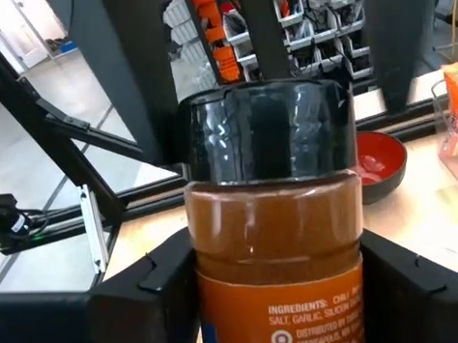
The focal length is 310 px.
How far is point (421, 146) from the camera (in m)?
0.49
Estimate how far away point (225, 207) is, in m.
0.06
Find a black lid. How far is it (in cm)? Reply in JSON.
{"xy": [272, 127], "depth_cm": 6.1}
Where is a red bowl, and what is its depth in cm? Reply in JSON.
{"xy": [383, 153], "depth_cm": 43.5}
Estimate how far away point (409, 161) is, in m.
0.47
